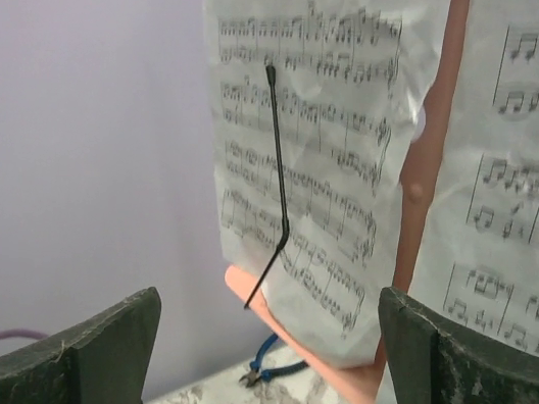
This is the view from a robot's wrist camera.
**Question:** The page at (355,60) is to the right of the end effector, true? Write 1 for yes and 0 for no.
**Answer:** 1

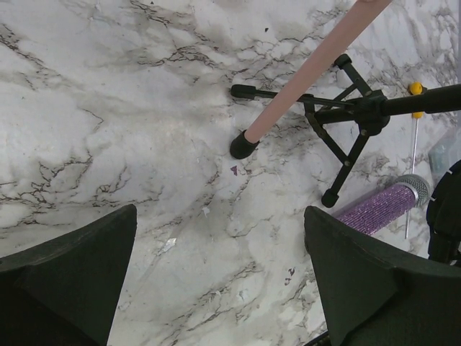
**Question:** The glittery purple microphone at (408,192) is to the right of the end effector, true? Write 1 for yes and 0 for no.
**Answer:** 1

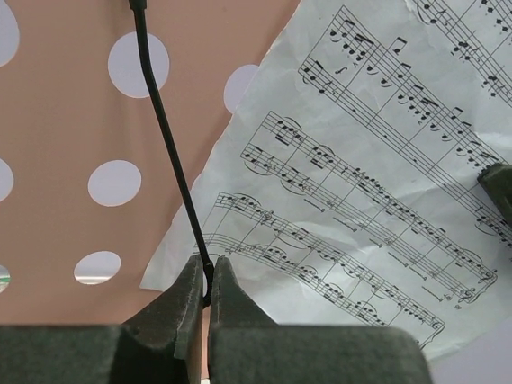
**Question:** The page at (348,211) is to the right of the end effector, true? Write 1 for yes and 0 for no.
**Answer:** 1

